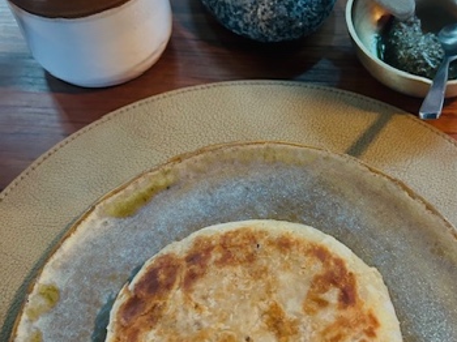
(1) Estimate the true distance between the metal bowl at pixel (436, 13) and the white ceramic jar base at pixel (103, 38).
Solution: Roughly 213 mm.
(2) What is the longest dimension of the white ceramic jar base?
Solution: close to 84 mm
